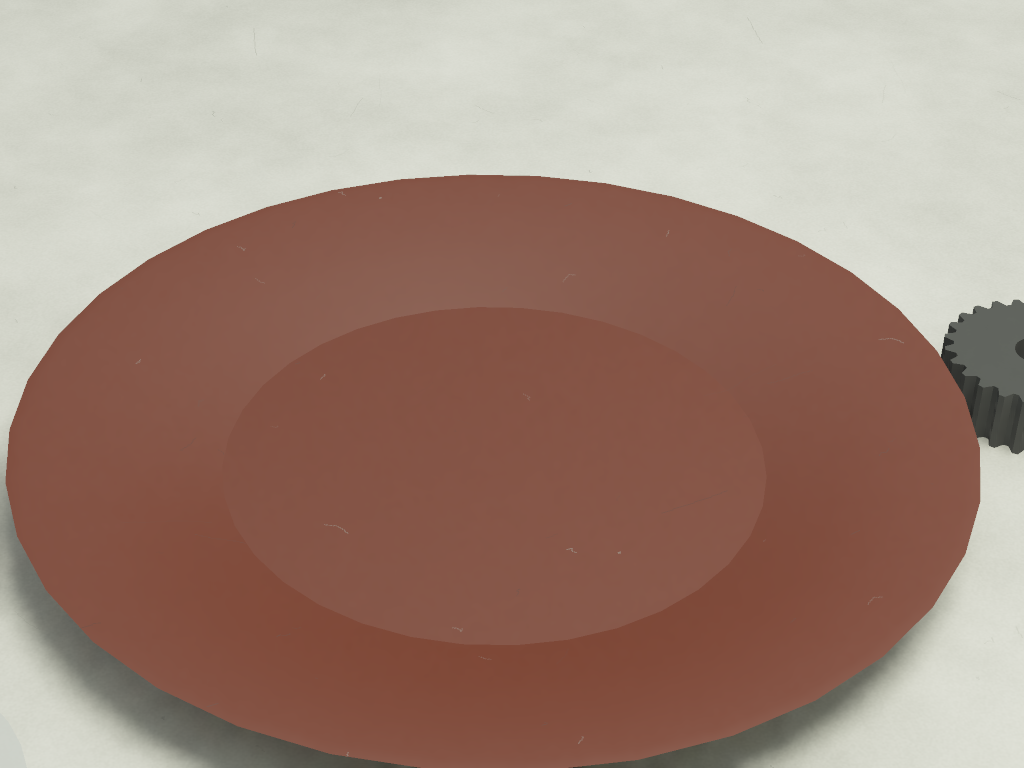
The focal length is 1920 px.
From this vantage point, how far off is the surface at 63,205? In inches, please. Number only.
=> 23.4
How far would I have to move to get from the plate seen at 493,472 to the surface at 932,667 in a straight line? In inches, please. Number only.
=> 4.7
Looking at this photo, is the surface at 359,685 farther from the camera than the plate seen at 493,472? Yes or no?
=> No
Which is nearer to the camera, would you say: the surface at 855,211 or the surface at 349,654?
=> surface at 349,654
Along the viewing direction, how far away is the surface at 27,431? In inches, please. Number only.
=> 18.6
